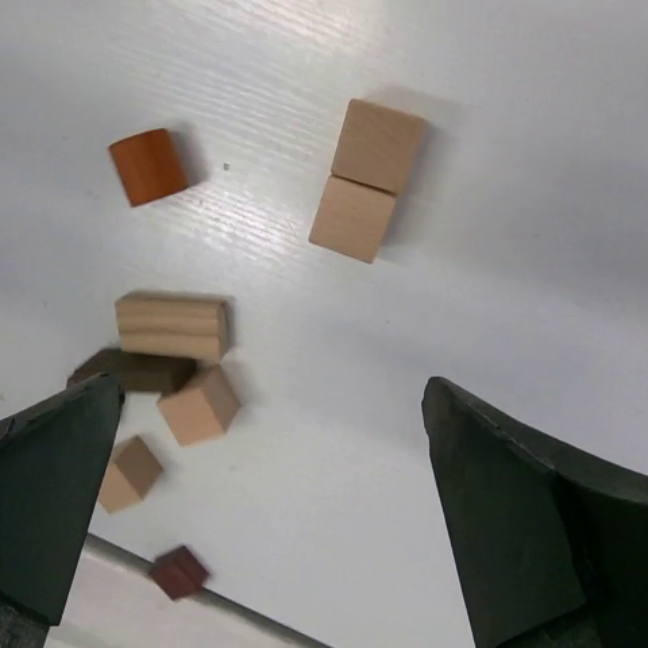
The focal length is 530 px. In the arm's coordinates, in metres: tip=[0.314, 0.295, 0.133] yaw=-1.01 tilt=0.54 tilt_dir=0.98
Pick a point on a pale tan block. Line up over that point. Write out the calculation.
Pale tan block: pixel (351, 222)
Spot straight below the gripper: (340, 265)
Error right in the image ~ 0.008 m
Error up in the image ~ 0.028 m
Image right, in the arm's axes = (cos(yaw), sin(yaw)) = (cos(-1.01), sin(-1.01)) = (0.532, -0.847)
Image up, in the arm's axes = (-sin(yaw), cos(yaw)) = (0.847, 0.532)
Move = error right * image right + error up * image up = 0.008 * (0.532, -0.847) + 0.028 * (0.847, 0.532) = (0.028, 0.008) m
Goal = tip + move = (0.314, 0.295) + (0.028, 0.008) = (0.342, 0.303) m
Distance to move = sqrt(0.028**2 + 0.008**2) = 0.029 m
Lined up before the move (within 0.02 m)? 0.029 >= 0.02, so no
